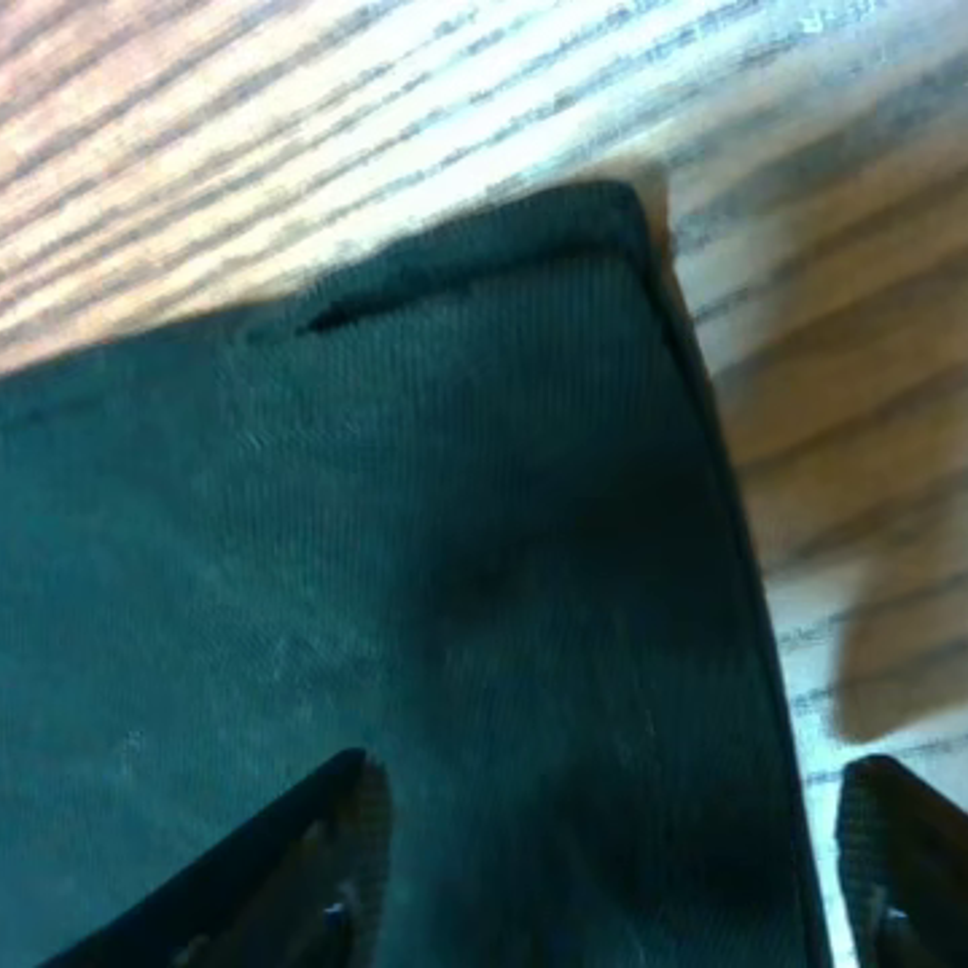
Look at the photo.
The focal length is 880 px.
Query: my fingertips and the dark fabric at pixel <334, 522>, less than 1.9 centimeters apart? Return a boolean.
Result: false
